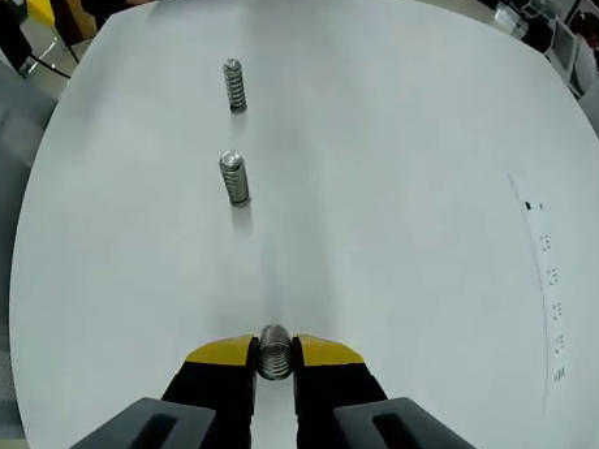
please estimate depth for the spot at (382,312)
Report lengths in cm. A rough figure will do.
19 cm.
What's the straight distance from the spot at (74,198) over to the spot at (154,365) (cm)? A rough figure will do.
They're about 17 cm apart.
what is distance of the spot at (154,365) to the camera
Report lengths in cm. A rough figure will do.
It's 16 cm away.
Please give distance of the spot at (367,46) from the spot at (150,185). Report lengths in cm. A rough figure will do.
That's roughly 32 cm.
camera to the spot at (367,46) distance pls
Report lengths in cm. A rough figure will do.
About 31 cm.
